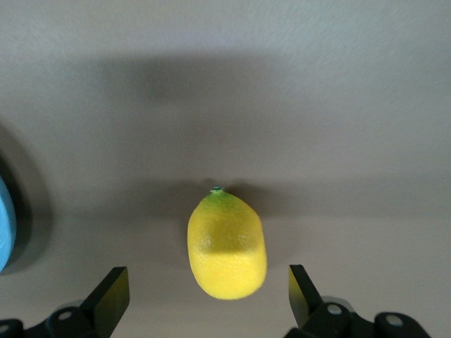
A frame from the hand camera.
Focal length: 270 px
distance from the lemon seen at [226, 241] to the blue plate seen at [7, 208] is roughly 19.0 centimetres
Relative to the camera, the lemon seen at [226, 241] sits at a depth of 18.6 centimetres.
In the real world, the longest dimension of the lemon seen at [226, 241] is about 8.7 centimetres.
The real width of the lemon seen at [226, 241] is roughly 5.5 centimetres.
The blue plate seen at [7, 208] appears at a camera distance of 22.8 centimetres.
